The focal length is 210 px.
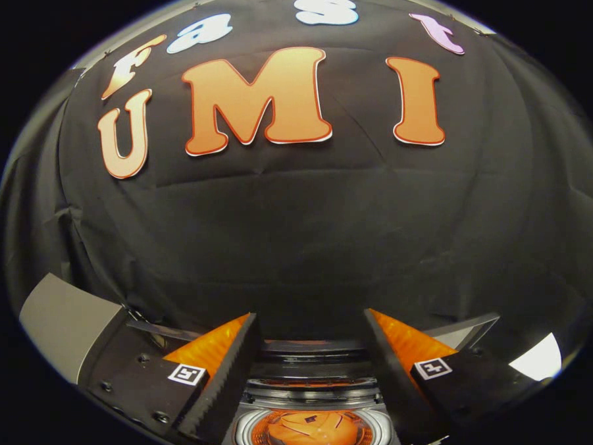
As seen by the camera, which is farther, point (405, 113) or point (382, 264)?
point (382, 264)

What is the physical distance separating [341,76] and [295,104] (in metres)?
0.151

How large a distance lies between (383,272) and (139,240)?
34.00 inches

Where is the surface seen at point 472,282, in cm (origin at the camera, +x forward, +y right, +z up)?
(64.7, 77.1, -29.6)

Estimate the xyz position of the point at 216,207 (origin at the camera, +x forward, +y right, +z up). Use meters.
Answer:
(0.550, -0.217, 0.050)

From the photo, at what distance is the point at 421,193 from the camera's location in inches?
20.27

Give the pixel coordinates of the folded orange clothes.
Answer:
(312, 433)

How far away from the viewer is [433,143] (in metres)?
0.451

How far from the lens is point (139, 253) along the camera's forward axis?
63.6 cm

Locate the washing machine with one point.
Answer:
(312, 392)

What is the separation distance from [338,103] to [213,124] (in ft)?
1.029

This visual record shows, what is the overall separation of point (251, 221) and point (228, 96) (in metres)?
0.392

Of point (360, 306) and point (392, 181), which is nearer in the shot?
point (392, 181)

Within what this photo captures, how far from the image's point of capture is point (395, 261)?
1.985 ft

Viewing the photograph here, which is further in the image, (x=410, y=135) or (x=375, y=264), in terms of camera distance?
(x=375, y=264)

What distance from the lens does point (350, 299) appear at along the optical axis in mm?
668

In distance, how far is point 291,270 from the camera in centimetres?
62.0

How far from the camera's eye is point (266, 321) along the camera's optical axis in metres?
0.723

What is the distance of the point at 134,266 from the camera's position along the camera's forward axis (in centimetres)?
66.8
